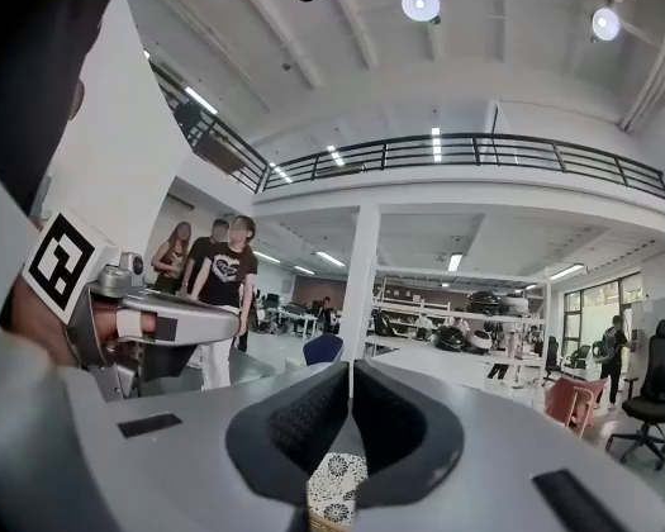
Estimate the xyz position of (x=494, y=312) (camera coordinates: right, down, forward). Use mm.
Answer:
(1517, 439, 1405)

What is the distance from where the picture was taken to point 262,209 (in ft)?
10.00

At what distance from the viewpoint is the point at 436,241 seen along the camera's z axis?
10.267ft

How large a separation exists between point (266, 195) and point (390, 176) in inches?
78.82

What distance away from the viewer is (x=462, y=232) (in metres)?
2.61

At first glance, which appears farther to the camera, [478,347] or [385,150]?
[385,150]

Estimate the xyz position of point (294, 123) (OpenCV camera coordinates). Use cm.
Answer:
(-90.8, -317.8, 370.6)

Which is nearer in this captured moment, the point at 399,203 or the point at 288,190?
the point at 399,203

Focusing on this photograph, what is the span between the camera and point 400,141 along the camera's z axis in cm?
237.5

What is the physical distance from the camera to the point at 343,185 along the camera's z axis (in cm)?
226.5

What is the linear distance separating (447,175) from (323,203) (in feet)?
4.99

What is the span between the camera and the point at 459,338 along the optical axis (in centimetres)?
162.5

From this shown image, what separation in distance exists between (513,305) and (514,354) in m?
0.47

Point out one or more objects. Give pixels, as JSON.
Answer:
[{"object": "cushion", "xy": [332, 488]}]

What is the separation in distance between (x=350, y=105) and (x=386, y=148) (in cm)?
167.1

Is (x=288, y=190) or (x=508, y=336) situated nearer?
(x=508, y=336)

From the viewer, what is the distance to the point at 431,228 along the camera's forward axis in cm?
277.8

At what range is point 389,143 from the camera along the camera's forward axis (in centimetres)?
245.1
